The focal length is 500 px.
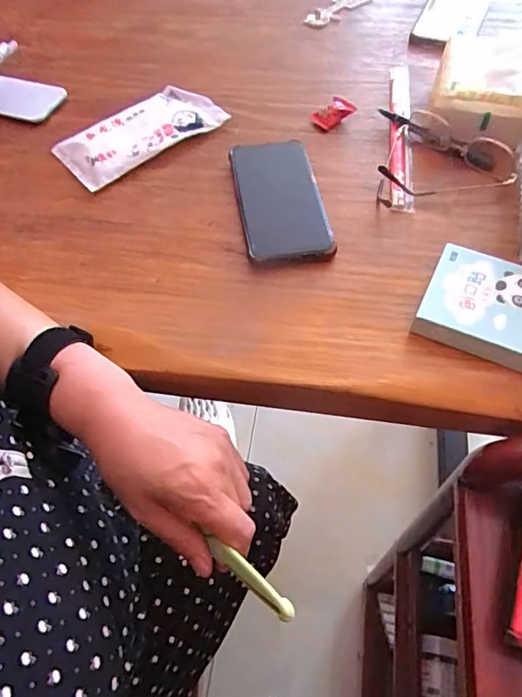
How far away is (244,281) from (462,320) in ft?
0.593

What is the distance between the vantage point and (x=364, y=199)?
0.482 m

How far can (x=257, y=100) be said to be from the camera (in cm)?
58.0

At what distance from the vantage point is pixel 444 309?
0.383 meters

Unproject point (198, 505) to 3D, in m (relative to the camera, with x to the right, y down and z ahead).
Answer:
(-0.039, 0.098, 0.314)

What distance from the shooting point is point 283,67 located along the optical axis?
604 millimetres

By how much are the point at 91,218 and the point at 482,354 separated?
36.7 cm

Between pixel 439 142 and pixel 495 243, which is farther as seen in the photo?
pixel 439 142

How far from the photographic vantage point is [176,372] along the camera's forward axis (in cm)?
39.4

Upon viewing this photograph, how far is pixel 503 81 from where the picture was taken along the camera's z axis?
19.17 inches

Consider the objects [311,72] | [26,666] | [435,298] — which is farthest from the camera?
[311,72]

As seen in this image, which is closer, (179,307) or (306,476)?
(179,307)

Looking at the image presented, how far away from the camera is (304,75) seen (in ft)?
1.948

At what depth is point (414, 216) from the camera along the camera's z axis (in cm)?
47.0

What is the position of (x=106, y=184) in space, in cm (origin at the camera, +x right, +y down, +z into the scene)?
(-15.4, -16.3, 50.1)

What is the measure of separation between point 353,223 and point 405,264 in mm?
63

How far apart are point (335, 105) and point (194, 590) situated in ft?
1.692

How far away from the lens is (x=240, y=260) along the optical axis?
0.449 meters

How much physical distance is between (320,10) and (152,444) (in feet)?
2.114

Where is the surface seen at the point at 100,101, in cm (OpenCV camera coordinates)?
(-18.8, -28.9, 58.9)

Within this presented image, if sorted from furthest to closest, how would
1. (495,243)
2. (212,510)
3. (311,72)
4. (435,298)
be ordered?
(311,72)
(495,243)
(435,298)
(212,510)

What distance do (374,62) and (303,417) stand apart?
0.756 meters

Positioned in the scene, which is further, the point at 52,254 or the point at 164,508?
the point at 52,254
